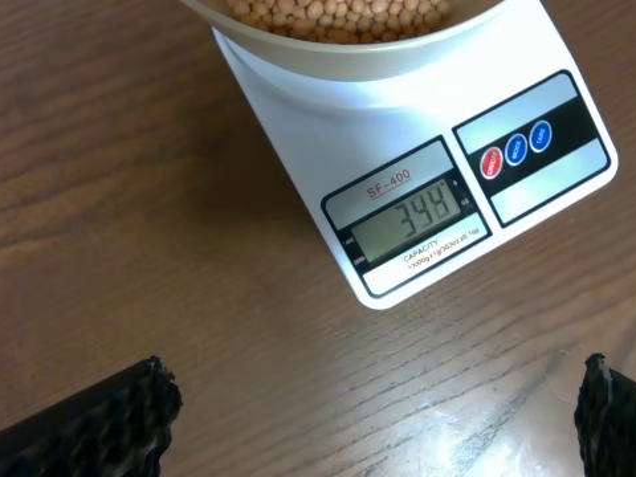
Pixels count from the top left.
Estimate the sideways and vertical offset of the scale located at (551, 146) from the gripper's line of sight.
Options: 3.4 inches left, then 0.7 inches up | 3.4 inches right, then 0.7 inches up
3.4 inches right, then 0.7 inches up
